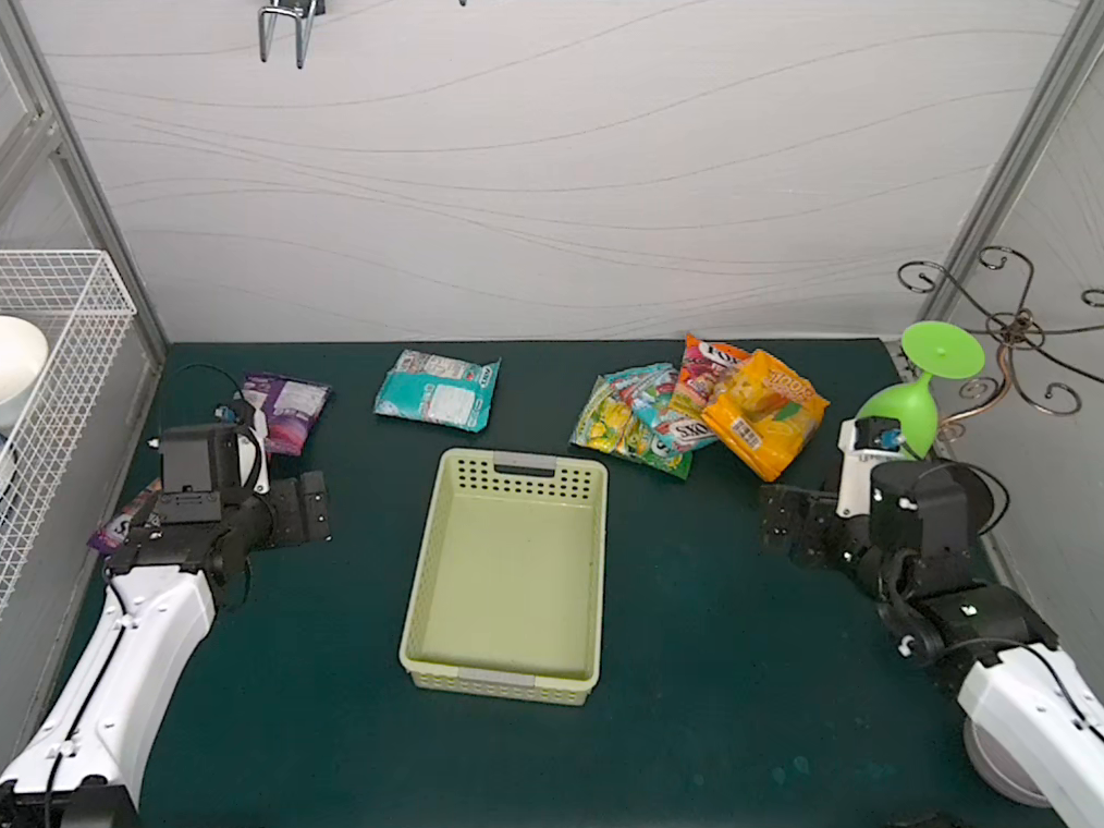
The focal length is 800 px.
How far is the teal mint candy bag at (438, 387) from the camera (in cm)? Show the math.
Edges: (382, 378), (494, 396)
True size ≈ 17.1 cm
Size in pixels = √((494 - 382)² + (396 - 378)²) = 113 px
Depth = focal length · true size / size in pixels = 800 · 17.1 / 113 = 121.1 cm
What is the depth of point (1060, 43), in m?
0.93
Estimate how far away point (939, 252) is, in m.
1.16
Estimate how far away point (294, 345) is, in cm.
123.4
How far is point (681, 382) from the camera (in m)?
1.15
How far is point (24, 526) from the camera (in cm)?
63.6
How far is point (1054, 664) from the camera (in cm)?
53.0
